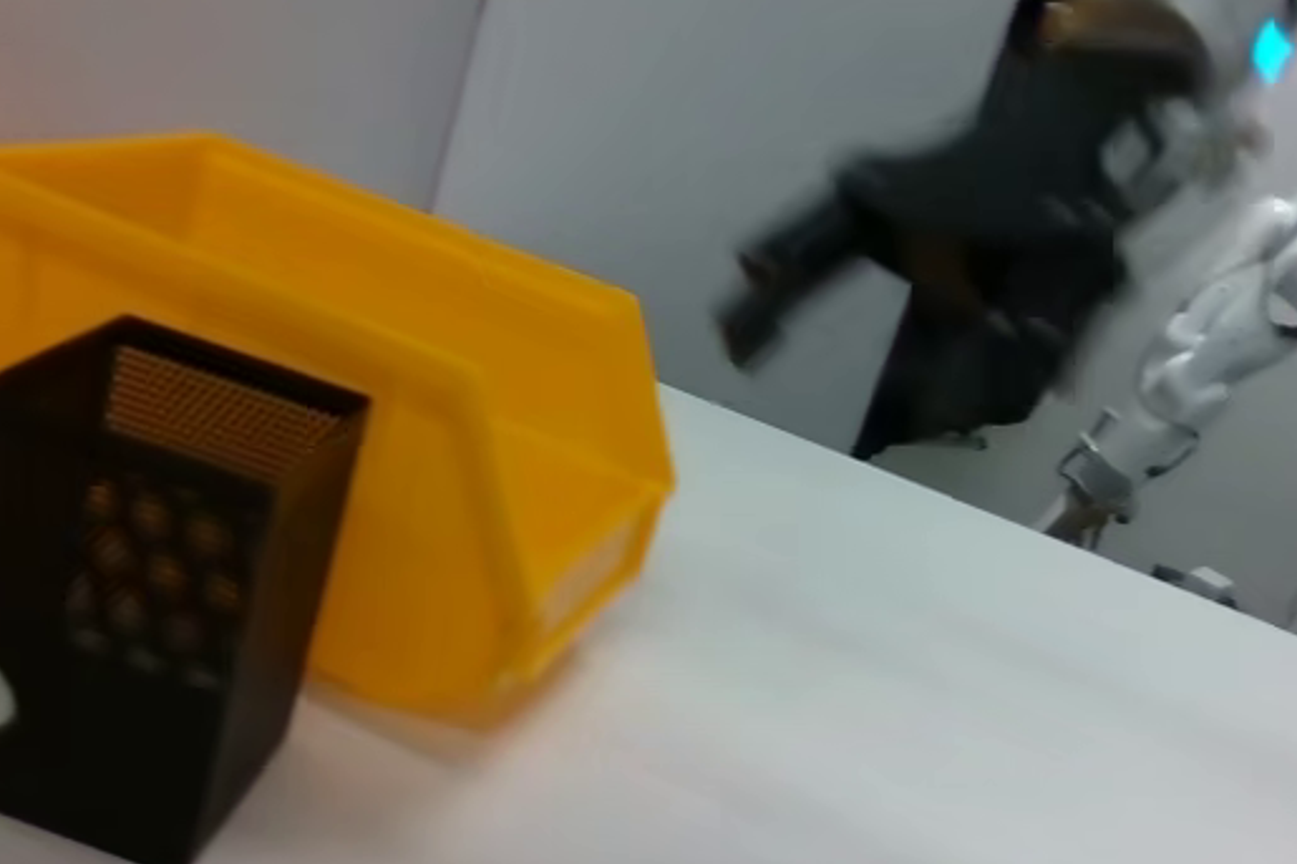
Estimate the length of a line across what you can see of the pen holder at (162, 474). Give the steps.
Real size ≈ 12.8 cm
Edge pixels: (67, 834), (192, 338)
Apparent size = √((192 − 67)² + (834 − 338)²) = 512 px
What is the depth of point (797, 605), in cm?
63.4
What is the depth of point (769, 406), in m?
1.136
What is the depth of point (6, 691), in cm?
33.5
